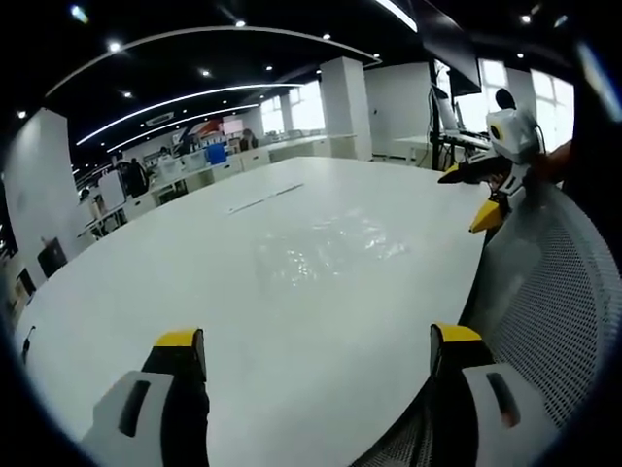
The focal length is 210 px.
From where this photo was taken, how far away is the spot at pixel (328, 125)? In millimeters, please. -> 3915 mm.
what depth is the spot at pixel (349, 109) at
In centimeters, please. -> 338.9 cm.
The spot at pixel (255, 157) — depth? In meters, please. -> 2.378 m.
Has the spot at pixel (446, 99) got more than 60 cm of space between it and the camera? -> Yes.
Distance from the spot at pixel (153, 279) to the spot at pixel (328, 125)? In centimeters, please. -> 436.9 cm.
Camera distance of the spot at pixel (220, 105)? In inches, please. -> 185.1 in.
